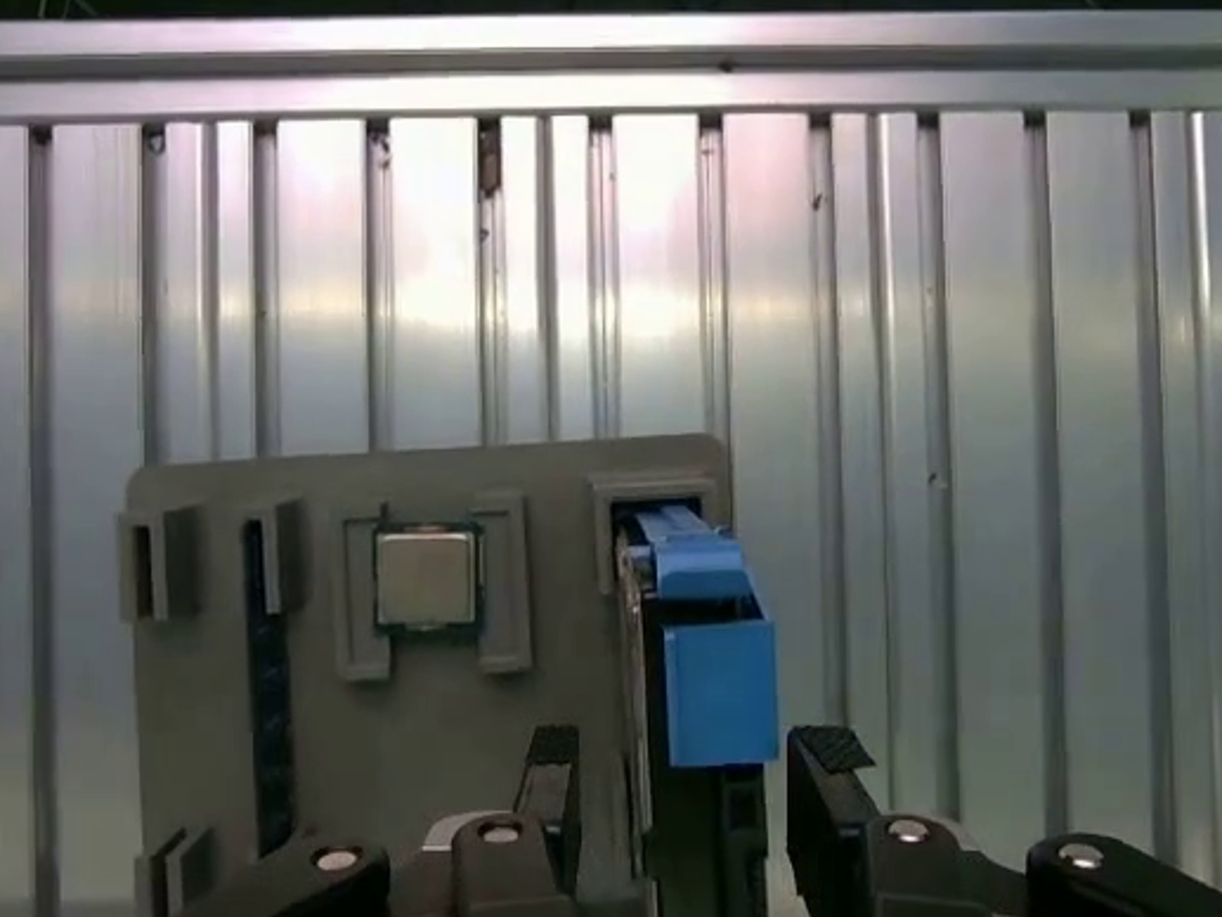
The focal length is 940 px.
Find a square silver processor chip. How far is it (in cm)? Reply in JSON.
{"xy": [424, 563], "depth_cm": 31.0}
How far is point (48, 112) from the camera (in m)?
0.331
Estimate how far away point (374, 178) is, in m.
0.341
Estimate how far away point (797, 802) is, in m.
0.142
